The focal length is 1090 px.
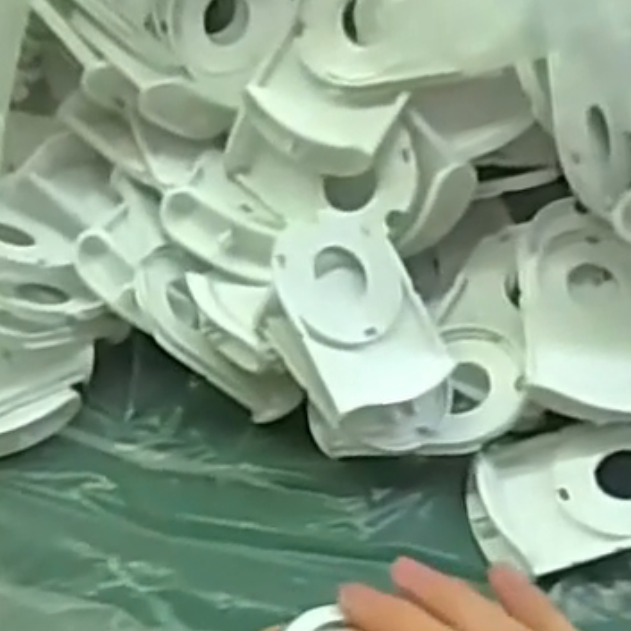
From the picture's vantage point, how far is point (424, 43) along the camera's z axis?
0.427 metres

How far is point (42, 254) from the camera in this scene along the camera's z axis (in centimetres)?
44.3

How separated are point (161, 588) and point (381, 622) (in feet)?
0.331

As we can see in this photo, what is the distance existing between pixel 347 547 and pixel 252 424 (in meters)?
0.068

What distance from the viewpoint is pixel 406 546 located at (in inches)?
16.61

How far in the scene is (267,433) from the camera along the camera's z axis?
17.77 inches

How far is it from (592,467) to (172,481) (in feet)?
0.536

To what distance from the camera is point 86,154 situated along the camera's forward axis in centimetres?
50.4

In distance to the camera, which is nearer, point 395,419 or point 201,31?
point 395,419

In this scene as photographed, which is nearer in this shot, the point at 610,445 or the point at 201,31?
the point at 610,445

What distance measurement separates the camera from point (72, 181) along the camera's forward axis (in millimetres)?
490

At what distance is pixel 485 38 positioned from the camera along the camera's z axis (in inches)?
16.72

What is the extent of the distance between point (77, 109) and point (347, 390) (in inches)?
7.92

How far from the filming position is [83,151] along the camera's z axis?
50.4 centimetres

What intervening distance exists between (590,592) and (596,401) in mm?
71

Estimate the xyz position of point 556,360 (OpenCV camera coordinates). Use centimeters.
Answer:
(9.1, 1.8, 43.2)

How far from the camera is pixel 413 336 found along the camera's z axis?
42.9cm

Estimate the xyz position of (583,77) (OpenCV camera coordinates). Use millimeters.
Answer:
(97, -85, 431)

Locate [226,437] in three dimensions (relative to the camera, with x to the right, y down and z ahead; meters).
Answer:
(-0.037, 0.051, 0.450)

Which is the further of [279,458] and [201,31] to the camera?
[201,31]

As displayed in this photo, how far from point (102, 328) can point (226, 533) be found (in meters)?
0.104
